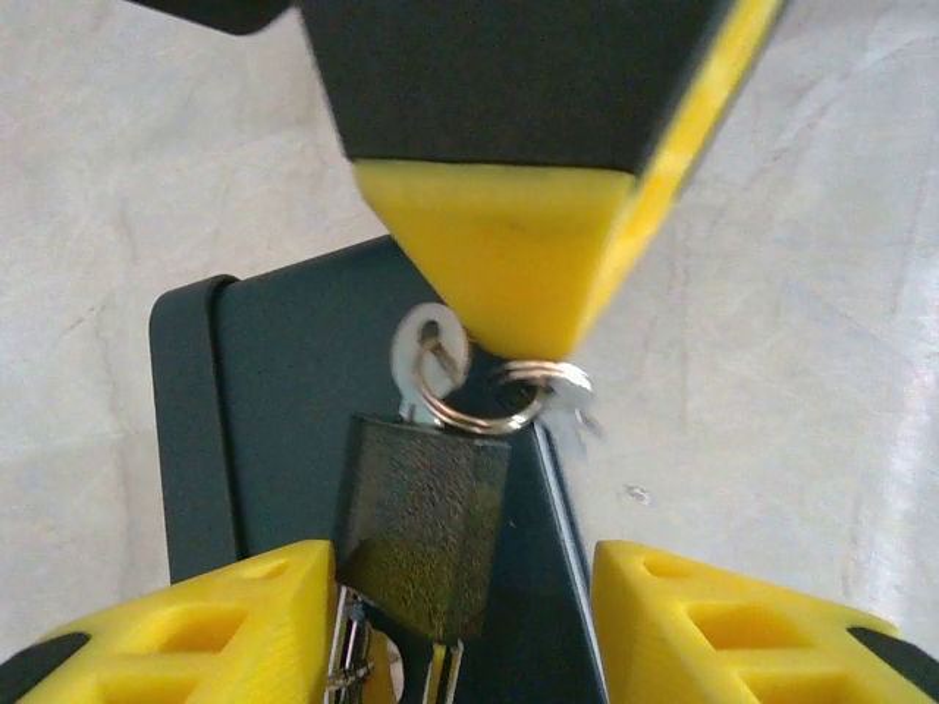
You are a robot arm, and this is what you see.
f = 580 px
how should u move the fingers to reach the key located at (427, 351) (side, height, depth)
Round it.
1 cm to the left, 3 cm up, 3 cm forward
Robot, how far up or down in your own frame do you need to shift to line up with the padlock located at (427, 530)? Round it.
1 cm up
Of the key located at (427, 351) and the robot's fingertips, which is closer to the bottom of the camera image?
the robot's fingertips
